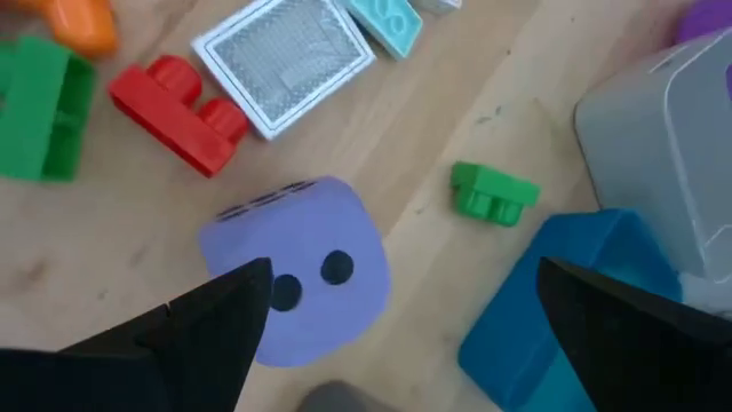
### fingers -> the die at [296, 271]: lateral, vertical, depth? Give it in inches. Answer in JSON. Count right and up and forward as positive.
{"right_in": -1.7, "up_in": -1.3, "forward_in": 2.1}

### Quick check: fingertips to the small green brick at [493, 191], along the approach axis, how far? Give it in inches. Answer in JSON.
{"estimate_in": 6.5}

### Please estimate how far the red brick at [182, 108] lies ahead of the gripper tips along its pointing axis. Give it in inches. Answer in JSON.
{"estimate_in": 3.8}

